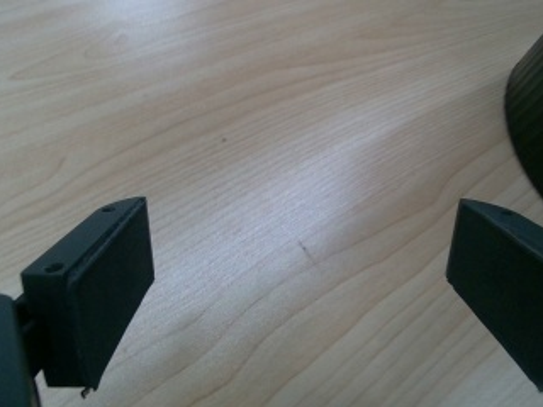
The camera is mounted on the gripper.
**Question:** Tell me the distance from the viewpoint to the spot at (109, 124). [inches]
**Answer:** Approximately 7.4 in.

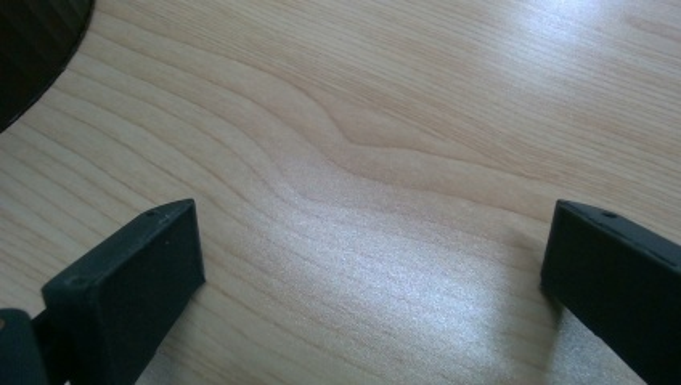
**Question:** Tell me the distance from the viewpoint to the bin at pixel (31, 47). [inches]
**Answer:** Approximately 4.7 in.

